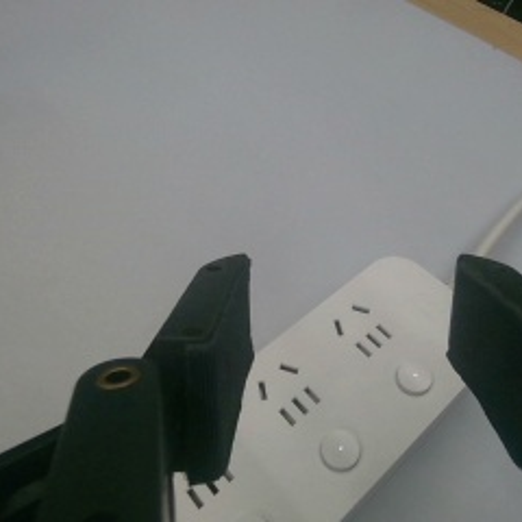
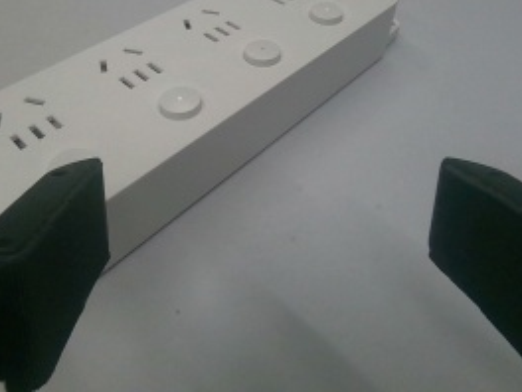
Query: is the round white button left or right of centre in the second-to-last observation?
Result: right
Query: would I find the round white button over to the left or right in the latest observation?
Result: left
